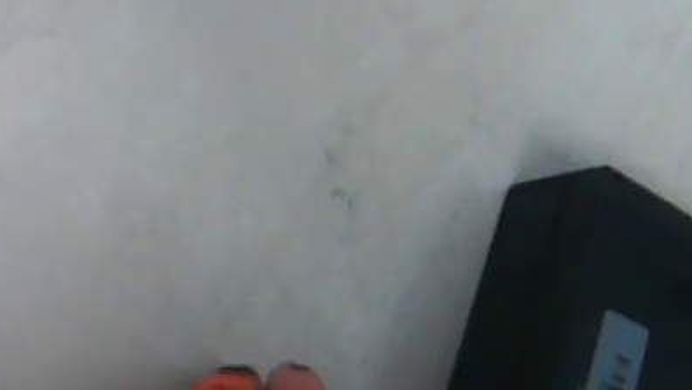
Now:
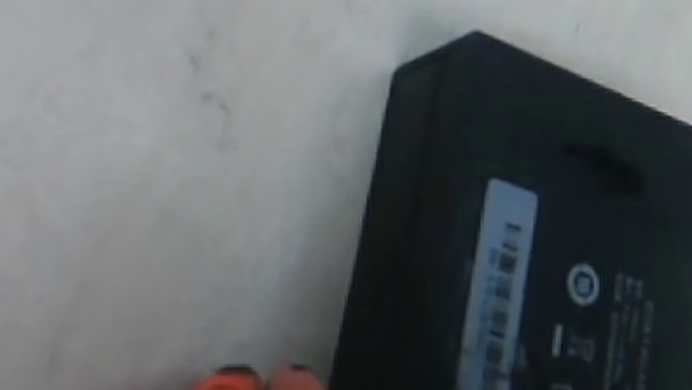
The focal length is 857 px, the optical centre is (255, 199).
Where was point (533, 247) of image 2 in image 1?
[640, 381]
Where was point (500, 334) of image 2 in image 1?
out of view
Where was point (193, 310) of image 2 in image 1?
out of view
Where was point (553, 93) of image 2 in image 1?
[670, 233]
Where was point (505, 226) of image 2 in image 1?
[616, 358]
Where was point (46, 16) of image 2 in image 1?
[203, 99]
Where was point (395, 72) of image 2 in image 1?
[510, 189]
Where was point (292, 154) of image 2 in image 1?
[407, 255]
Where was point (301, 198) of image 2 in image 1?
[411, 298]
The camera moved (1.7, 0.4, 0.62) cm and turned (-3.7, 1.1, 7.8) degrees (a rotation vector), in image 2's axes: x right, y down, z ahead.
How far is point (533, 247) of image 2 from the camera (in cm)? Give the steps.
Same point in image 1: (640, 381)
Lens distortion: small
Without the rotation = (640, 381) rotated by (3.7, -1.1, -7.8) degrees = (634, 271)
Disparity in x = 634 - 533 = 101 px
Pixels from centre = 634 - 255 = 379 px
Depth = (focal length * move right - pixels from centre * move ahead) / disparity = (857 * 1.7 - 379 * 0.62) / 101 = (1456.9 - 234.98) / 101 = 1221.92 / 101 = 12.1 cm
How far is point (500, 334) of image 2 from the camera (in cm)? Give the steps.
Same point in image 1: out of view, so can't triangulate
Depth ≈ 12.0 cm
